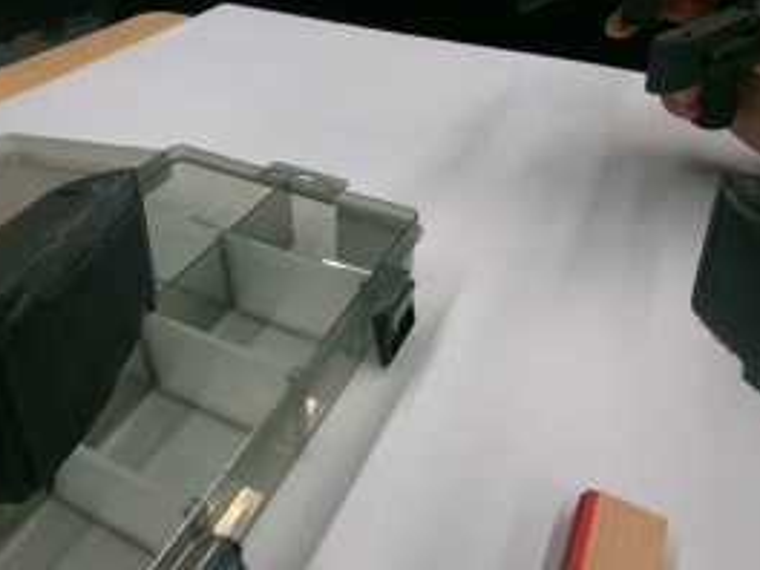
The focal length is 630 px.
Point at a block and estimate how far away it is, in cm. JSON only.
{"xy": [614, 534], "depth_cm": 17.8}
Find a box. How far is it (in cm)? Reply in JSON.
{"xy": [246, 297], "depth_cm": 26.2}
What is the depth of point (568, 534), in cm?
19.3
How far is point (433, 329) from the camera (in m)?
0.265
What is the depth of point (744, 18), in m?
0.236
